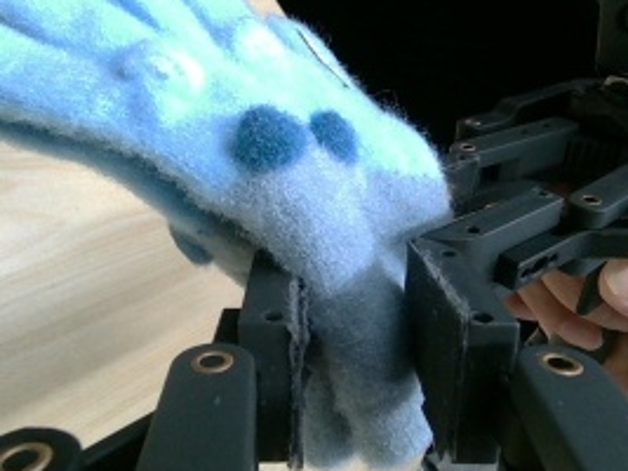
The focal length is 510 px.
is there a glove here -> yes
